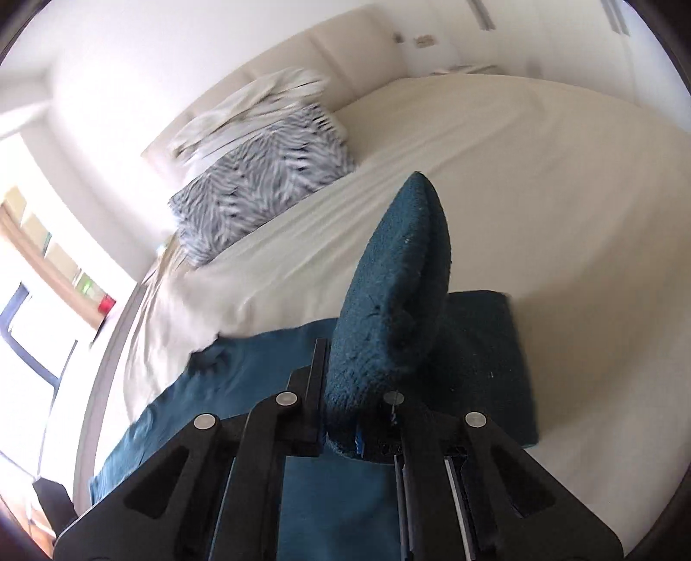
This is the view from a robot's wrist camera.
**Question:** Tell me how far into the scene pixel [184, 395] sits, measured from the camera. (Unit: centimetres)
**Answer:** 41.8cm

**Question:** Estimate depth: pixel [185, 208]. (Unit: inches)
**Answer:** 33.6in

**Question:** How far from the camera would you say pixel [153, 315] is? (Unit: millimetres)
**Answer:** 836mm

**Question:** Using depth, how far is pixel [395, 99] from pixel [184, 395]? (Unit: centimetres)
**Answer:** 138.2cm

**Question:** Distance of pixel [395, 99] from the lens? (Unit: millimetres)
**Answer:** 1062mm

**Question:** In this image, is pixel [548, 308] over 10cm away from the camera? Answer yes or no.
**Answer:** yes

